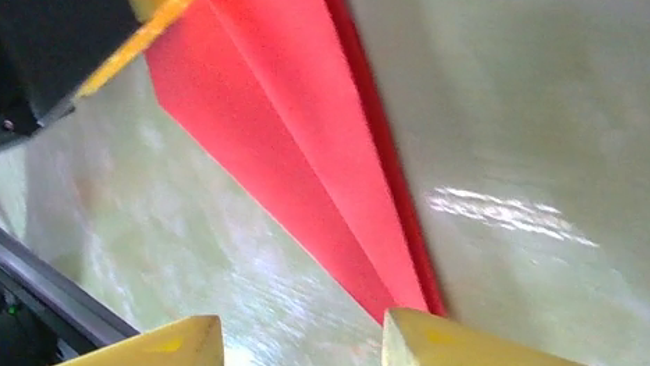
Give me the in-plane correction for aiming the gripper at the paper plane at 288,82. Tell me briefly.

You'd go 3mm to the left and 20mm up.

How far forward, along the gripper's axis, is the paper plane at 288,82 from the tips of the jaws? Tell me briefly.

The paper plane at 288,82 is 71mm ahead.

